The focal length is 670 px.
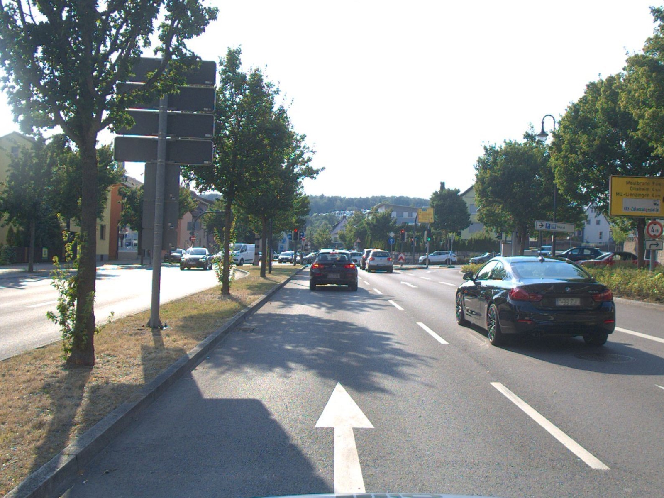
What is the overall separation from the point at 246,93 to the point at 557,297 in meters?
11.1

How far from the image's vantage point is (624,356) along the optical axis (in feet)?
31.1

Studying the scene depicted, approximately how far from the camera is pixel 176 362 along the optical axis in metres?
8.09

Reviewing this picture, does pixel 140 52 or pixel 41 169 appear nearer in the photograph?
pixel 140 52

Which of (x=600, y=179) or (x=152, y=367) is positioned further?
(x=600, y=179)

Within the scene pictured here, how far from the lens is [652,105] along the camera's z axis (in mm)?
18066

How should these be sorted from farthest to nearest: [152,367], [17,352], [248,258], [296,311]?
[248,258], [296,311], [17,352], [152,367]

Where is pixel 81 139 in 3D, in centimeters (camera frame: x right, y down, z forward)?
(-278, -117, 754)

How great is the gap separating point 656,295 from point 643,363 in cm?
1088

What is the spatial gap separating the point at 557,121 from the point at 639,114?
10.5 metres

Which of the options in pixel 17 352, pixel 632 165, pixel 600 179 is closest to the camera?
pixel 17 352

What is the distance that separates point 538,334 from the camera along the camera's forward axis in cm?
954

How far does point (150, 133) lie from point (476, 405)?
7377mm

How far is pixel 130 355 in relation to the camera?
8467 mm

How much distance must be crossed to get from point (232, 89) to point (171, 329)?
8.22 metres

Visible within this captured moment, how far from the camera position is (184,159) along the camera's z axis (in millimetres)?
11394

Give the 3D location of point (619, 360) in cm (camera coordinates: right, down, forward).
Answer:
(401, 147, 923)

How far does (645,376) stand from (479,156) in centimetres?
3140

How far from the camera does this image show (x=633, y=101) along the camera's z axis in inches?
713

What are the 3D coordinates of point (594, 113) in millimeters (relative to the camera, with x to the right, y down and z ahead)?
(10445, -5153, 26321)

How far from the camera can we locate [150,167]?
11380 millimetres

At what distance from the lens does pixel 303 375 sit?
797cm

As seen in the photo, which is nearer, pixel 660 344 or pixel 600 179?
pixel 660 344
